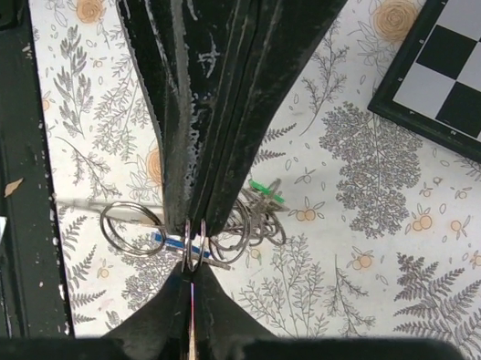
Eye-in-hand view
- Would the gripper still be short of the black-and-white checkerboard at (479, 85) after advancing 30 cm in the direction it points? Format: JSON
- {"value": false}
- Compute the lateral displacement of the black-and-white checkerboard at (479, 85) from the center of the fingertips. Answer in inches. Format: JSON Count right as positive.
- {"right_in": 9.0}
